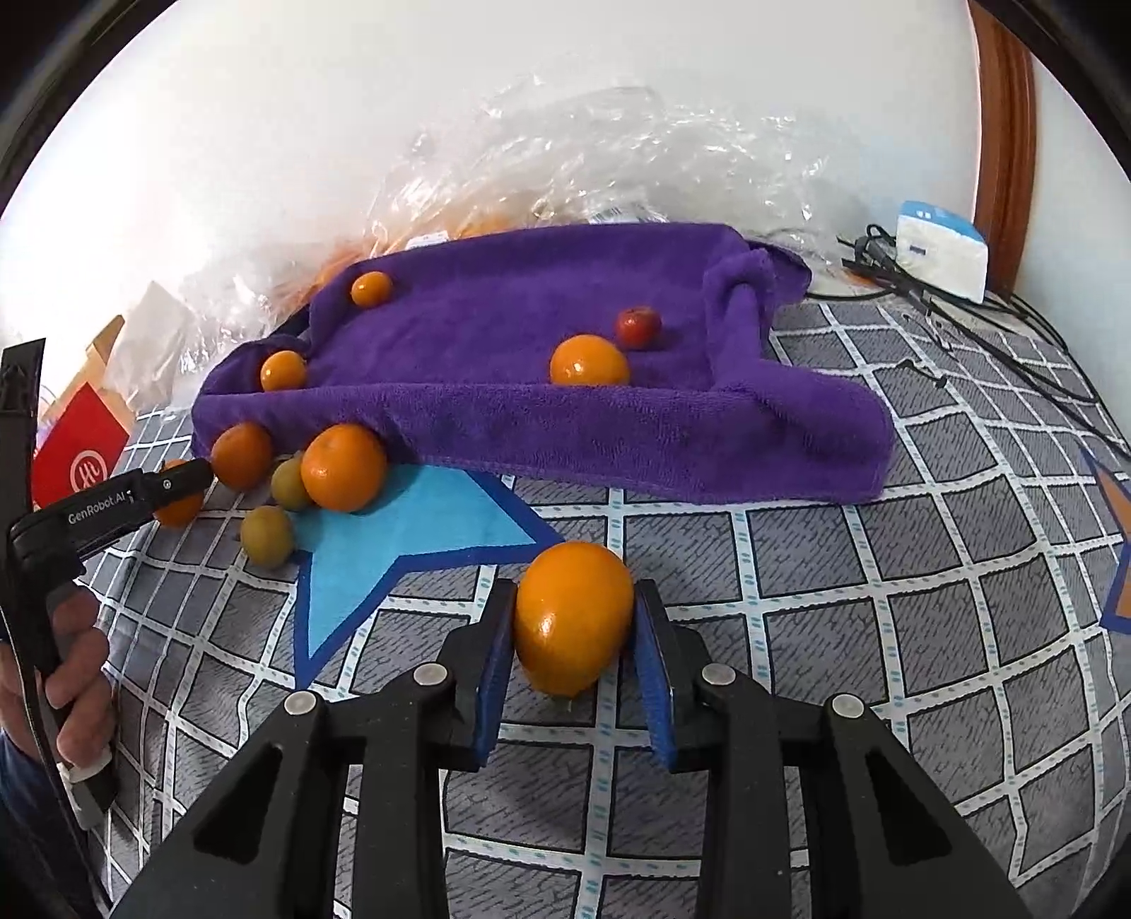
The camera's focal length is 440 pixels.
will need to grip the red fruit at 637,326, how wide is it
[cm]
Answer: 2.2 cm wide.
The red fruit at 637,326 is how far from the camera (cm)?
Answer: I'd estimate 19.7 cm.
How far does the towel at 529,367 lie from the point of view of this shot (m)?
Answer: 0.212 m from the camera.
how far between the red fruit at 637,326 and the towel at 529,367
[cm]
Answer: roughly 5.7 cm
